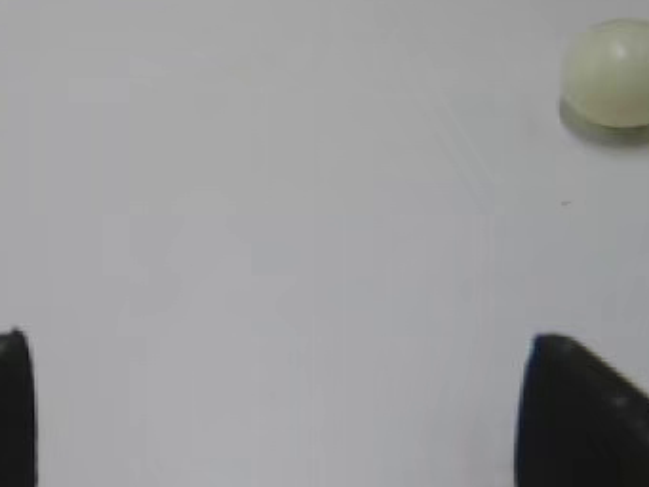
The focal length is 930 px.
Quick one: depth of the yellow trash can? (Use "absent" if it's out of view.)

absent

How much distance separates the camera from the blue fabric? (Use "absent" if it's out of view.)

absent

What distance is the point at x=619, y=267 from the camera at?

Roughly 37.2 centimeters

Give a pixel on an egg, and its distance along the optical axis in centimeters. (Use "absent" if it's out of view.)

x=634, y=71, 38.8 centimeters

